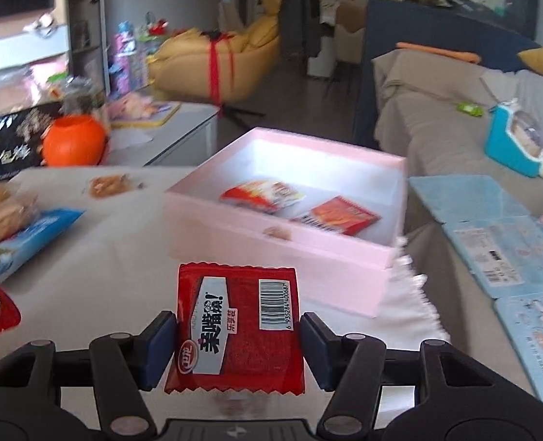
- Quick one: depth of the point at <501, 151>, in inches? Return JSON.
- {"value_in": 32.4}
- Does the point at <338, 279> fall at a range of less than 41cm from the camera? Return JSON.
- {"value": true}
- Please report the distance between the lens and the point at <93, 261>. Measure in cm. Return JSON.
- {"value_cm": 31.7}
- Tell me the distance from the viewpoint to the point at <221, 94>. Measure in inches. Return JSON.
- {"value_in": 73.2}
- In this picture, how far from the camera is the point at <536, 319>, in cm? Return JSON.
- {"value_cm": 37.8}
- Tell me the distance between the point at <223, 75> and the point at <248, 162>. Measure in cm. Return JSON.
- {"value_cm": 151.5}
